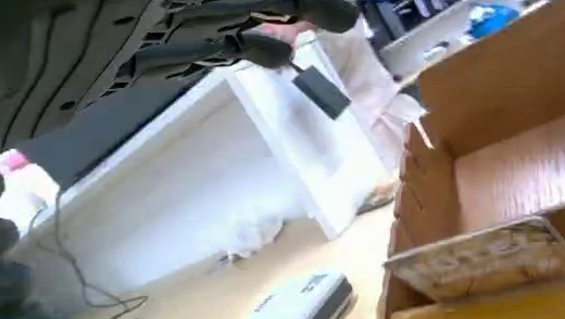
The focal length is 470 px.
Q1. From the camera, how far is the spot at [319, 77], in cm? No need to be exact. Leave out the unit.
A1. 55

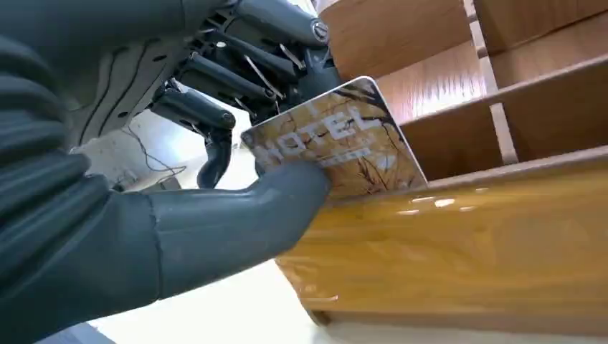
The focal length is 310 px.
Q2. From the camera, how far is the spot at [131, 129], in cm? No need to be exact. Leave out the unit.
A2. 103

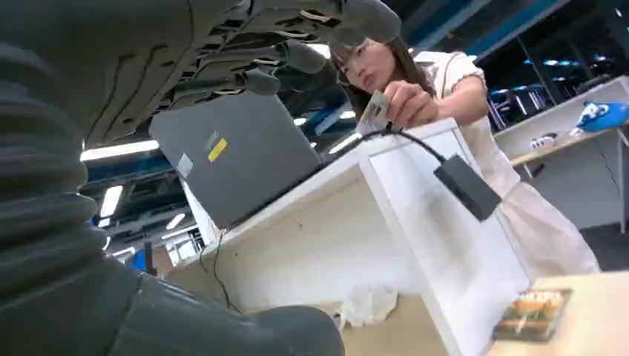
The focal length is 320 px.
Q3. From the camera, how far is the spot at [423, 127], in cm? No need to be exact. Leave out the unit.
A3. 38

